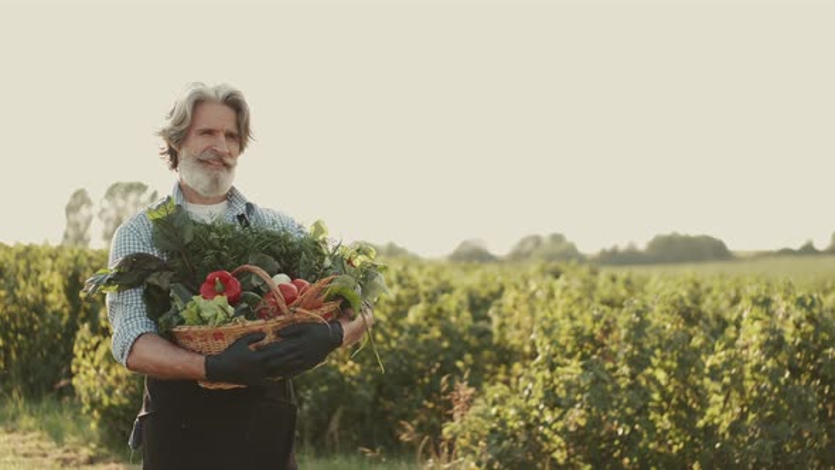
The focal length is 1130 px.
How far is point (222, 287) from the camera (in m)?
3.701
